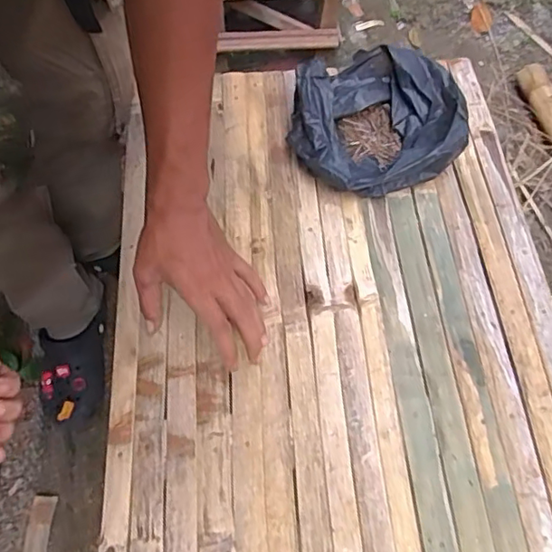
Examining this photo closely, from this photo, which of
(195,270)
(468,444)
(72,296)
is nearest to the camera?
(195,270)

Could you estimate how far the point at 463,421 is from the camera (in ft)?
1.848

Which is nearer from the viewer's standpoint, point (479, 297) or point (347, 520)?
point (347, 520)

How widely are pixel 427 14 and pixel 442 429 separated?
1157 millimetres

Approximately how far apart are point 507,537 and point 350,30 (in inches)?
45.19

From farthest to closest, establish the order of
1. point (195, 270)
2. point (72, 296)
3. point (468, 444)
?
1. point (72, 296)
2. point (468, 444)
3. point (195, 270)

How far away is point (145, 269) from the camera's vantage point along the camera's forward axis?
0.502 m

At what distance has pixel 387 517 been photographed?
0.532 m

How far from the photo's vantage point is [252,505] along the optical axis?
533mm

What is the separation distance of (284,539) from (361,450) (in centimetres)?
10.4

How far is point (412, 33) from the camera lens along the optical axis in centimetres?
133.4

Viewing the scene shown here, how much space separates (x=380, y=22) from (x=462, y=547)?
45.80 inches

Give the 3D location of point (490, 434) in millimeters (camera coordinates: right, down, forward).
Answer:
(207, 151, 559)

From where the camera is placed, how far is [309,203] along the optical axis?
65.5 cm

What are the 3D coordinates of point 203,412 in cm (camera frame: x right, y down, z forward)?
(-7.0, 12.9, 56.2)

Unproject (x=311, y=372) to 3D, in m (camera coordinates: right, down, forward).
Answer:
(0.036, 0.095, 0.578)

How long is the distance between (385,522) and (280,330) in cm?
20.0

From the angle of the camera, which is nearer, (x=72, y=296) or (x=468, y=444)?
(x=468, y=444)

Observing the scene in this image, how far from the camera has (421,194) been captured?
2.147 feet

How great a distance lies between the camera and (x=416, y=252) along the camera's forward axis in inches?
25.00

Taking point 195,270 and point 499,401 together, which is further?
point 499,401

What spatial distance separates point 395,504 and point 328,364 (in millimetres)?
139

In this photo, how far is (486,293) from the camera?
615 millimetres
